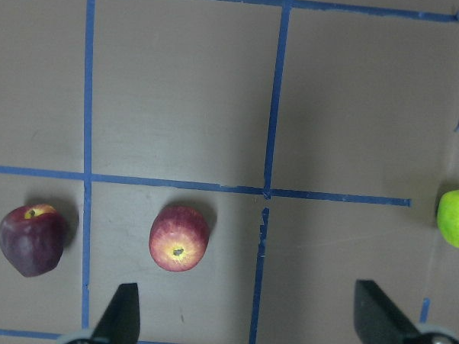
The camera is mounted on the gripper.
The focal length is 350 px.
Q1. Scanning the photo from the right edge inward, does the red apple at pixel (180, 231) show up later than the green apple at pixel (446, 226)?
A1. Yes

Q2. If the green apple at pixel (446, 226) slid sideways at a constant speed, which way, left or right, would get it out of the photo later?
A2. Left

